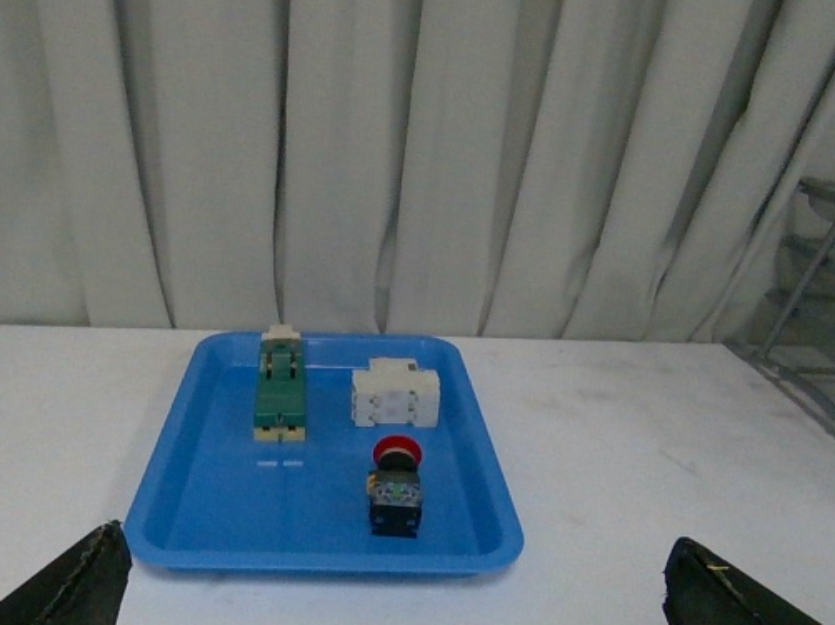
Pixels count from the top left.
Align with the blue tray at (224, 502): left or right? Answer in a sentence. -> I'd say left.
tcp to the blue tray along the approach axis, how far
(in m) Tell me briefly. -> About 0.319 meters.
